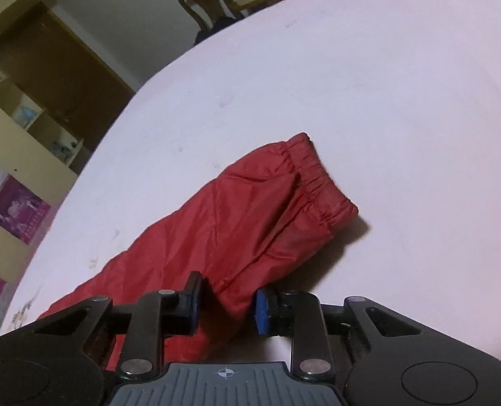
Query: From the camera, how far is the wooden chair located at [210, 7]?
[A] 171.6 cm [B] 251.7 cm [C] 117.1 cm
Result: A
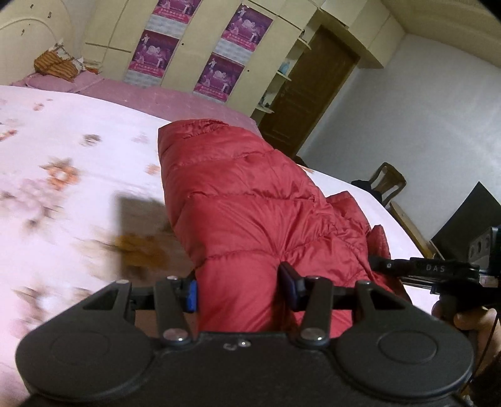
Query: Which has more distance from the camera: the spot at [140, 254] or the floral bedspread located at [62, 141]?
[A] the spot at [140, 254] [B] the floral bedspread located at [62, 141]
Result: B
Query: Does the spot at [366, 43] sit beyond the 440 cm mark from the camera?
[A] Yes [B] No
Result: B
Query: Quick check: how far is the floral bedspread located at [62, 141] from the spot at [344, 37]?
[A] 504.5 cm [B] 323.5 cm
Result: B
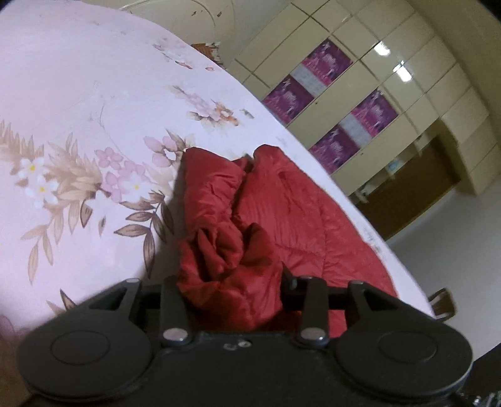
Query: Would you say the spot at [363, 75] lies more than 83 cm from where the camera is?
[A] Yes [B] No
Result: A
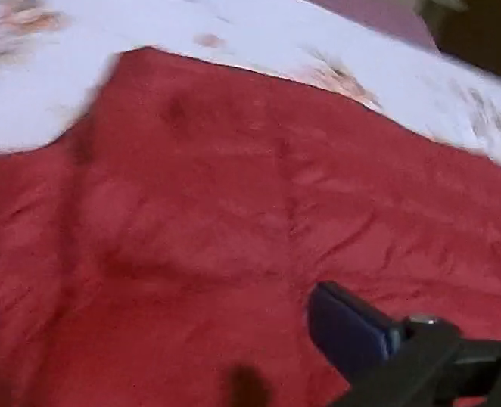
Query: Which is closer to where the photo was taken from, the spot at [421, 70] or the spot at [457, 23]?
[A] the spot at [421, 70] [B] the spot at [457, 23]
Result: A
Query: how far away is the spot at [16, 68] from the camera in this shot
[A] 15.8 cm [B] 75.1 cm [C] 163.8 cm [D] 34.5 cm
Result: D
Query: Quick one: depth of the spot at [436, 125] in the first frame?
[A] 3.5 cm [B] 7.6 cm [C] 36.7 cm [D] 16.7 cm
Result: D
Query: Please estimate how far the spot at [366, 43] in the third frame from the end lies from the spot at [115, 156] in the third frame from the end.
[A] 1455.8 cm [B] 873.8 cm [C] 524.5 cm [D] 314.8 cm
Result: D
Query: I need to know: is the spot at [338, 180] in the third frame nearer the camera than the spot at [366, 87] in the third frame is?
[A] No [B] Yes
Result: A
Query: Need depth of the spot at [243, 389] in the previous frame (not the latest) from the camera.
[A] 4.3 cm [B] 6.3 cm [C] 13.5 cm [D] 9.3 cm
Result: A
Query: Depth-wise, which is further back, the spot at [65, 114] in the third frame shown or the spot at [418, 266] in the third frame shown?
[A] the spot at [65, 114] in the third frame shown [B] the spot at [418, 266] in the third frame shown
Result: B
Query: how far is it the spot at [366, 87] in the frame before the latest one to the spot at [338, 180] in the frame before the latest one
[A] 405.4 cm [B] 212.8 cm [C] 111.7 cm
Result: C
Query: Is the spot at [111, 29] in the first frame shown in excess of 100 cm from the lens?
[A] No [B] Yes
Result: B
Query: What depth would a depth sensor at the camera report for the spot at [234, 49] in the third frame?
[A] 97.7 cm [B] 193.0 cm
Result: B
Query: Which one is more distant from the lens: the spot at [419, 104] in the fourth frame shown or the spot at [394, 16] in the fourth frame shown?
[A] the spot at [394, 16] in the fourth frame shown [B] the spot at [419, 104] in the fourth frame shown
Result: A
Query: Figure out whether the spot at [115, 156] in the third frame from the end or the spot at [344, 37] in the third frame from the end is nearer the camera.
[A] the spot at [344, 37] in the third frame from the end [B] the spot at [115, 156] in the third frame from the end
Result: B
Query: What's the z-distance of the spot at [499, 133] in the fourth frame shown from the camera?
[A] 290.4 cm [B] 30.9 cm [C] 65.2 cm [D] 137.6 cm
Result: C
